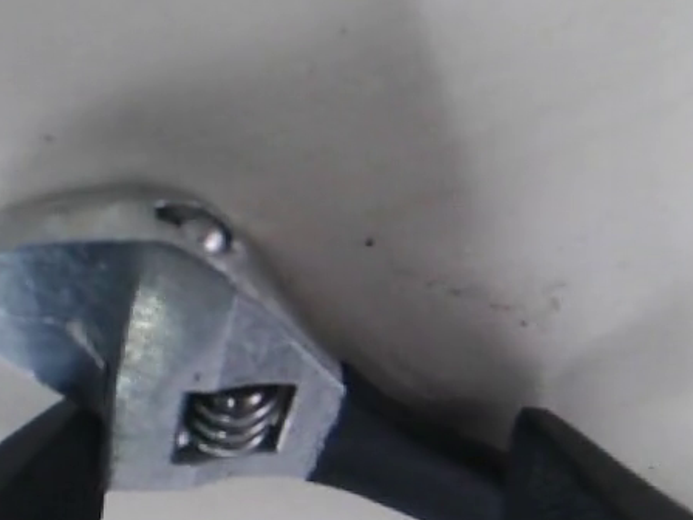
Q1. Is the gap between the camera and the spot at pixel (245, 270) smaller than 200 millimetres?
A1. Yes

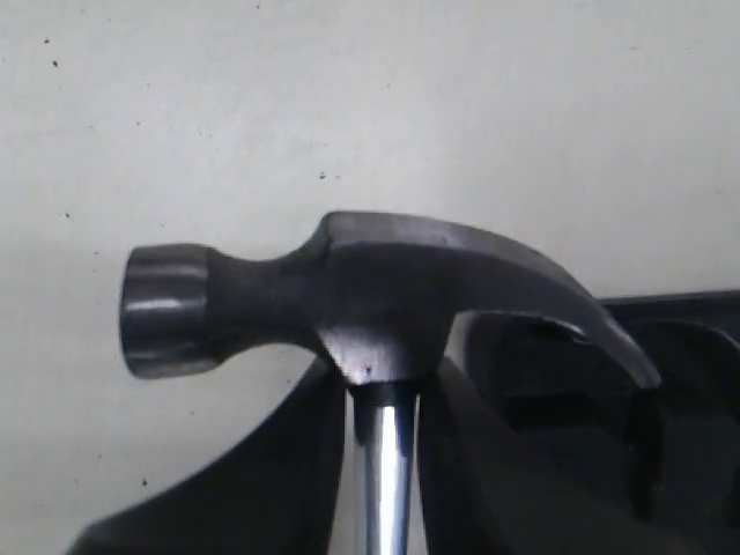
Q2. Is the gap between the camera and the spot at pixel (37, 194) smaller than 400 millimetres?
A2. Yes

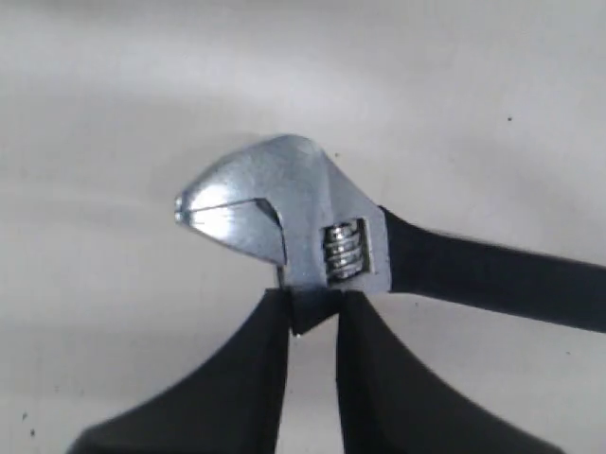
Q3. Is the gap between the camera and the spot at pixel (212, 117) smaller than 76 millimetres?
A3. No

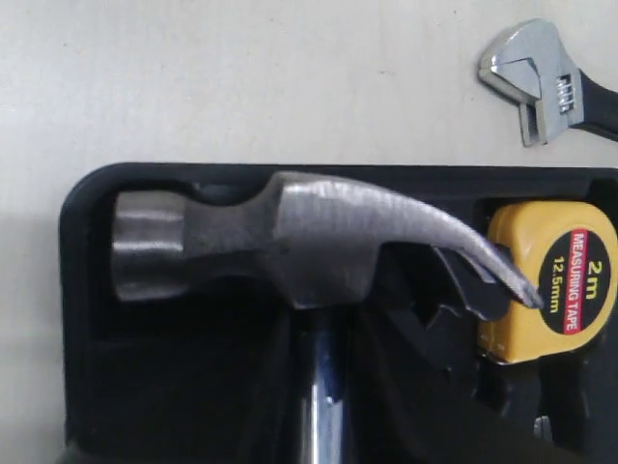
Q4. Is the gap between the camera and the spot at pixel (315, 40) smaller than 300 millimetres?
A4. Yes

